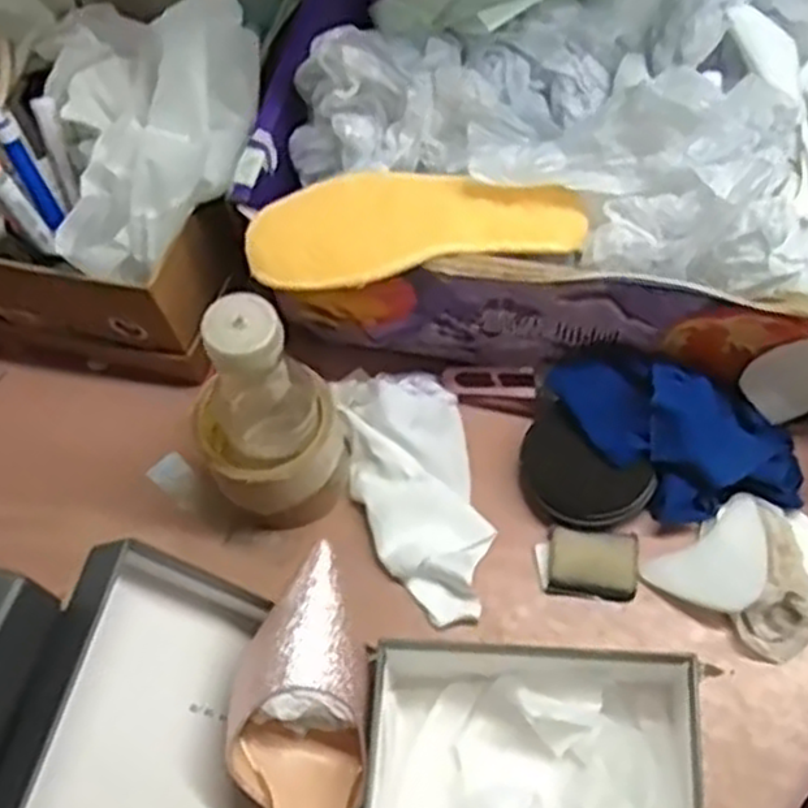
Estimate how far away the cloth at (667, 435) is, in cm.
61.9
